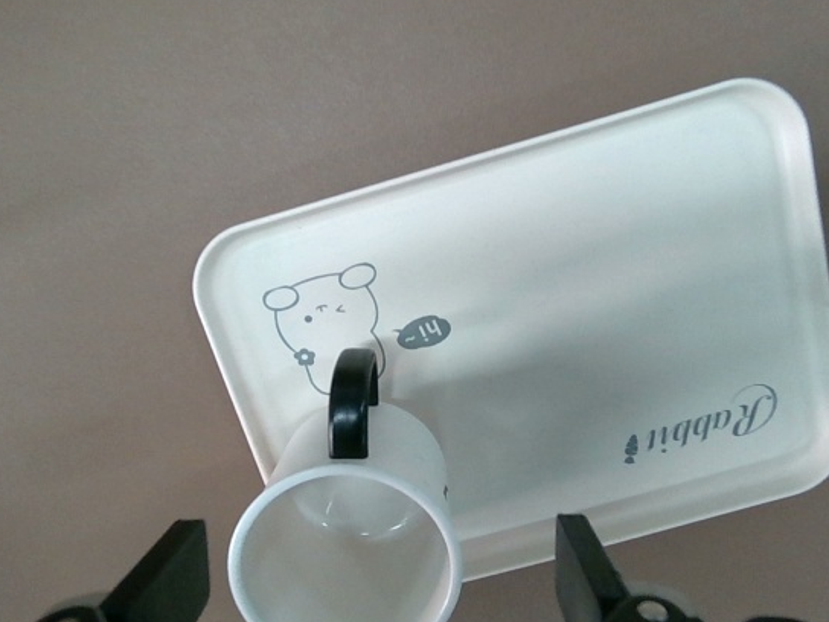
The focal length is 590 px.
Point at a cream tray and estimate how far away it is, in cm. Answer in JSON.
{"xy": [584, 238], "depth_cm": 29.5}
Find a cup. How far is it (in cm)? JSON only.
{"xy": [346, 573], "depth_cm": 29.9}
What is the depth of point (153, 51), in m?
0.276
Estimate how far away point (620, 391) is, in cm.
31.3
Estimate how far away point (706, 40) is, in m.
0.277
